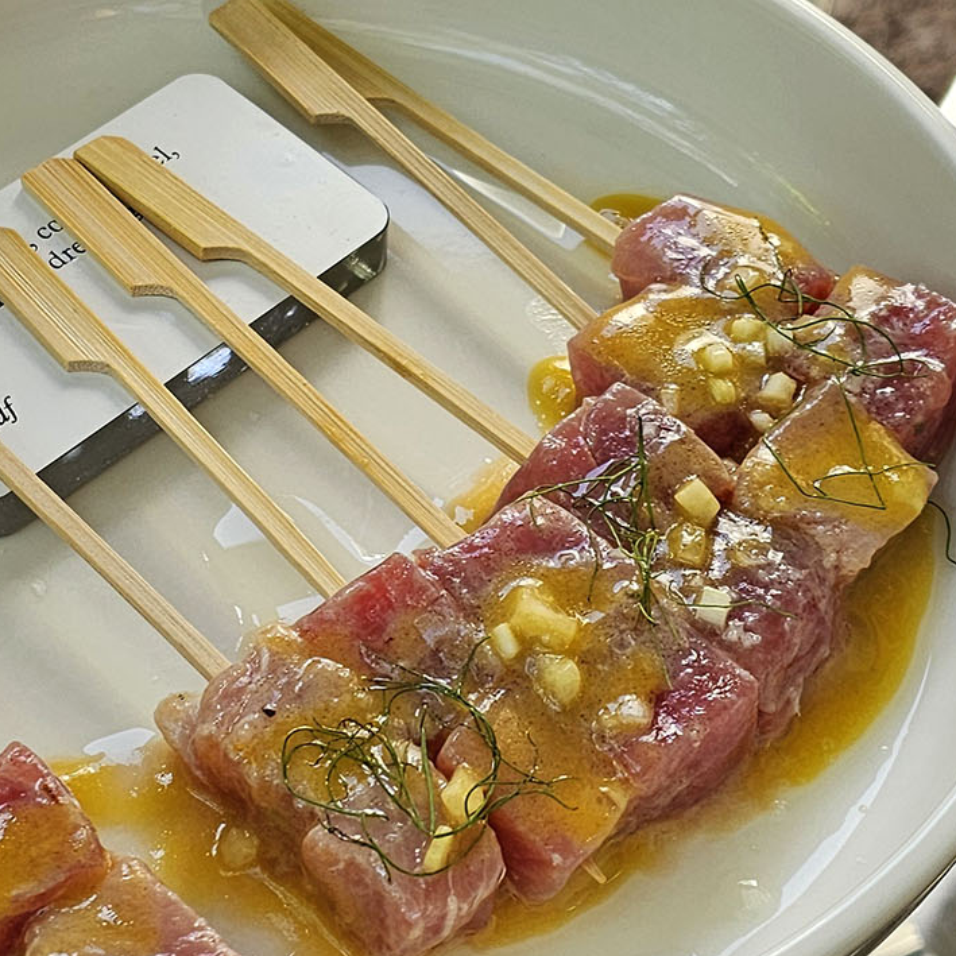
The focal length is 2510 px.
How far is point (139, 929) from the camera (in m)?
0.35
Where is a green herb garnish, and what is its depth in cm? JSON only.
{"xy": [402, 767], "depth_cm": 36.6}
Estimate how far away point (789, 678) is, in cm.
38.6
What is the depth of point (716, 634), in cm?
38.3
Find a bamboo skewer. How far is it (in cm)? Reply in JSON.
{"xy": [283, 273], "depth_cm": 42.9}
